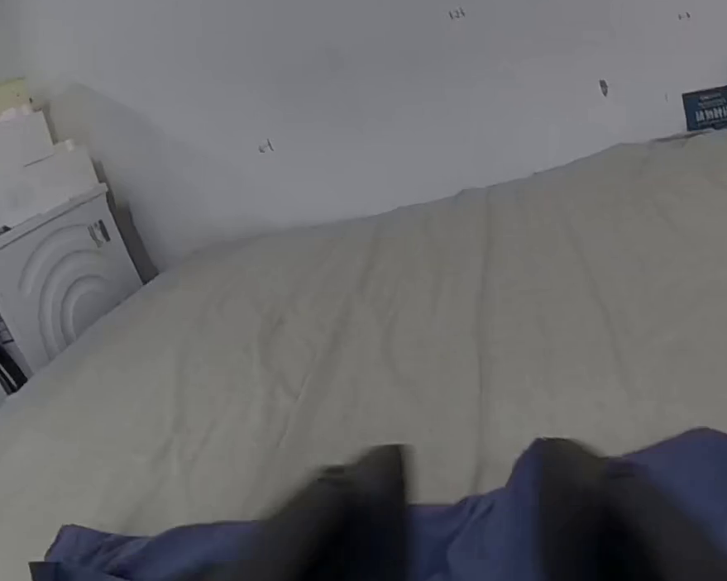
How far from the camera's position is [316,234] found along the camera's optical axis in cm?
123.6

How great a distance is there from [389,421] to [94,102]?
5.340 feet

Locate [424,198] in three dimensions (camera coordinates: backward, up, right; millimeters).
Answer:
(-1320, 262, 171)

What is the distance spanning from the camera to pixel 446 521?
33.1 cm

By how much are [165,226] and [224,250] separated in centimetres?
35.3

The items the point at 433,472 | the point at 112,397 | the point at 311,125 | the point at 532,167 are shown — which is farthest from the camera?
the point at 311,125

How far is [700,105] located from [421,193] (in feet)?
2.77

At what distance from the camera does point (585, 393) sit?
0.40 meters

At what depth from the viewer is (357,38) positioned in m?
1.17

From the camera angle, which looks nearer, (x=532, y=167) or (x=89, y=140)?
(x=532, y=167)

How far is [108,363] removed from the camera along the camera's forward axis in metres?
0.90

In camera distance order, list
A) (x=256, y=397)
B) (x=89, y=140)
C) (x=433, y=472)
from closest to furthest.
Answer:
(x=433, y=472)
(x=256, y=397)
(x=89, y=140)

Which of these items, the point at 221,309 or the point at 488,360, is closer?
the point at 488,360

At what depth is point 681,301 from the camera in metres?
0.45

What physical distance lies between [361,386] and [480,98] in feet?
3.02

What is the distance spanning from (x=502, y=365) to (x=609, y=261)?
9.57 inches

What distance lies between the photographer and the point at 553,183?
0.98 meters

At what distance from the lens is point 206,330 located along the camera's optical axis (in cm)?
87.0

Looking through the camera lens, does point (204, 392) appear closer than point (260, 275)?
Yes

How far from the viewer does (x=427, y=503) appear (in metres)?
0.37

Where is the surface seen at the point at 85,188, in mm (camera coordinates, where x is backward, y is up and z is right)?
(-1447, 313, -973)

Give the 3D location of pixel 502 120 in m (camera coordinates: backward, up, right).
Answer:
(-1.166, 0.458, 0.362)

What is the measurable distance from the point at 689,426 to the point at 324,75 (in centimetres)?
122.9
